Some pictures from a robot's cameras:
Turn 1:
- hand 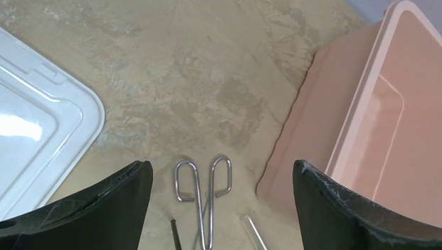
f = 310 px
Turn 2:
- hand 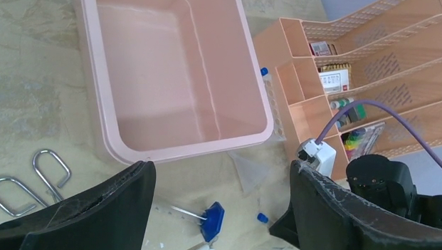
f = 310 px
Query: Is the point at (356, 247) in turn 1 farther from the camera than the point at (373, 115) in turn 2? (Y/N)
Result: N.
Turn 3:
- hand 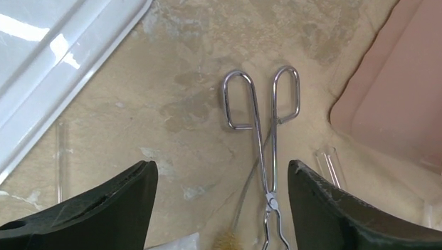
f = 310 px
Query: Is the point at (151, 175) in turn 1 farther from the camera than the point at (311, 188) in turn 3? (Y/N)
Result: Y.
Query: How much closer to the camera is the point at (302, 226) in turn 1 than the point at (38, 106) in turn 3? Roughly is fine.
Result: 3 inches.
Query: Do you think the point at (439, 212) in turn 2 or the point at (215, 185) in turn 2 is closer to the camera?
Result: The point at (439, 212) in turn 2.
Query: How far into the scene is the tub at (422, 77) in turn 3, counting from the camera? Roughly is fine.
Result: Around 9 inches.
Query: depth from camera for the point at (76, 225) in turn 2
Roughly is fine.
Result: Around 3 inches.
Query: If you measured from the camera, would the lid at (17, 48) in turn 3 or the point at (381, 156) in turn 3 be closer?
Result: The lid at (17, 48) in turn 3.
